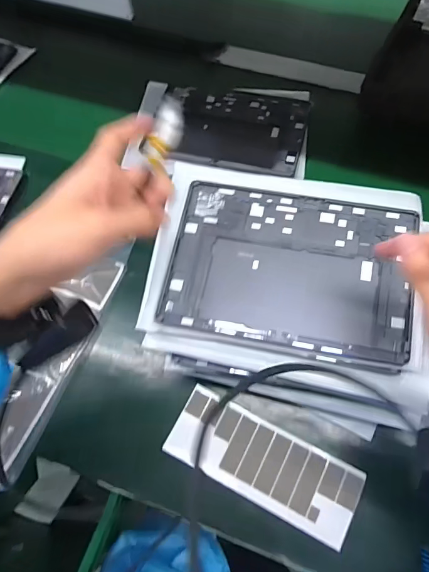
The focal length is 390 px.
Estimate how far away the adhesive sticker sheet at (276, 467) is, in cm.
43.8
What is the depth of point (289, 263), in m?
0.406
